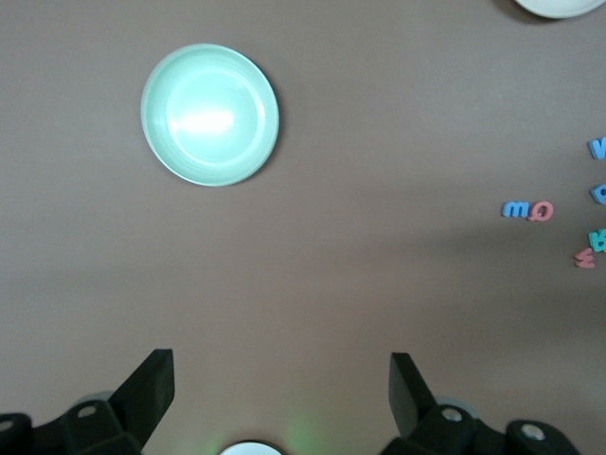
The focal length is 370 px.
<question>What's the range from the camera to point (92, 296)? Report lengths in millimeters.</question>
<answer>approx. 625 mm</answer>
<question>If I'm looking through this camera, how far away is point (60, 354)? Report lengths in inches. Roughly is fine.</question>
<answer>approx. 26 in</answer>
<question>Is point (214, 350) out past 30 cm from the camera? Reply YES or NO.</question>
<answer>YES</answer>
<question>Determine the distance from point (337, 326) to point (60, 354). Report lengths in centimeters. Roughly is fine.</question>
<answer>approx. 50 cm</answer>
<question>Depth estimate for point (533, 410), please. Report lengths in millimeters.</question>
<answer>approx. 679 mm</answer>
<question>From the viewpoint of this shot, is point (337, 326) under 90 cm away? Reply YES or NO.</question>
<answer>YES</answer>
